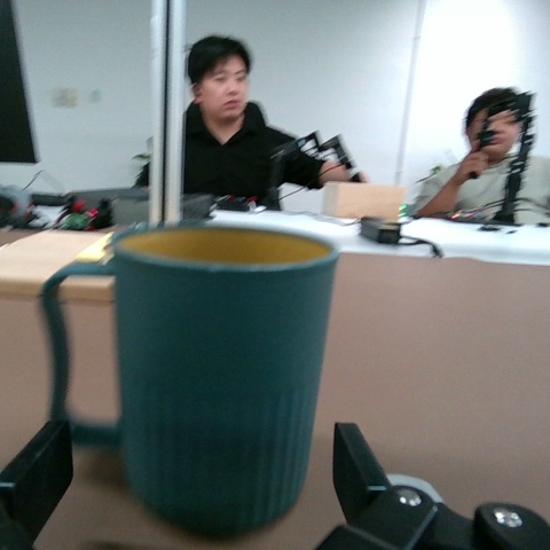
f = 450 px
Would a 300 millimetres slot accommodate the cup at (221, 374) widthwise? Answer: yes
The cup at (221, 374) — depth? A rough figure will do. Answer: roughly 135 millimetres
